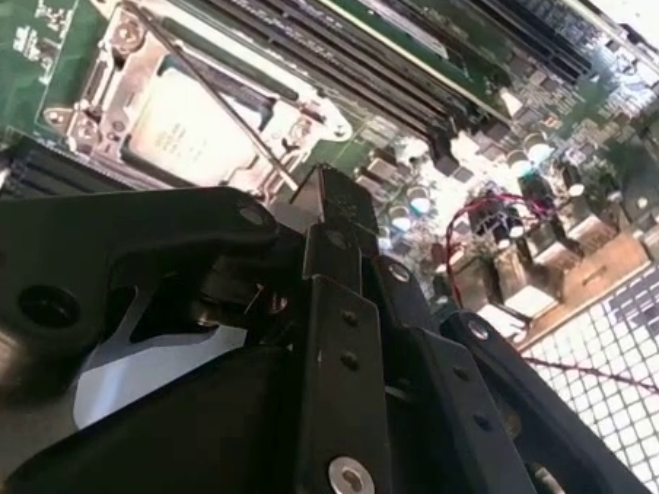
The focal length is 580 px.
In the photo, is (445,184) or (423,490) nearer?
(423,490)

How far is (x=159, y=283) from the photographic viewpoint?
0.322 ft

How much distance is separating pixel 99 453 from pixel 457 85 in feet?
0.47

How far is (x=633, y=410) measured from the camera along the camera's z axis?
0.656ft

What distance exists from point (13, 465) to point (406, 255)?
216mm

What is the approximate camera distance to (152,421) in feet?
0.22

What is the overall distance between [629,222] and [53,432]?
0.733 feet

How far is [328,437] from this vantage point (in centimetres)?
6.8

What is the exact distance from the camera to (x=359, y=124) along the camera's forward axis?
21.7 centimetres

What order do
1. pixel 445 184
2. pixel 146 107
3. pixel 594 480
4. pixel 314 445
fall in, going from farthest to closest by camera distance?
pixel 445 184, pixel 146 107, pixel 594 480, pixel 314 445

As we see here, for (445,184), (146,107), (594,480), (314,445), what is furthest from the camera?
(445,184)

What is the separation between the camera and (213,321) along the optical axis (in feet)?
0.35

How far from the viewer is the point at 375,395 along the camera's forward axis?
0.08 metres

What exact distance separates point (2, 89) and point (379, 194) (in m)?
0.15

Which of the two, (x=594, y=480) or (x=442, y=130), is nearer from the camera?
(x=594, y=480)

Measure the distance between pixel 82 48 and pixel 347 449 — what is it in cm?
18.3

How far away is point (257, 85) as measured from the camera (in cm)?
20.3

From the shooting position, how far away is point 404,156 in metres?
0.23

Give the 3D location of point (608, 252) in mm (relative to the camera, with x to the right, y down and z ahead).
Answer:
(112, 2, 234)

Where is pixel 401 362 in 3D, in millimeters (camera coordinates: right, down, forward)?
(12, 19, 98)

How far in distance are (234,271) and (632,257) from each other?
177 millimetres

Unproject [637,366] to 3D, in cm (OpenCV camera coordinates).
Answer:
(10.8, 4.2, 20.5)

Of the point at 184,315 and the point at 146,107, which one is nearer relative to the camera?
the point at 184,315
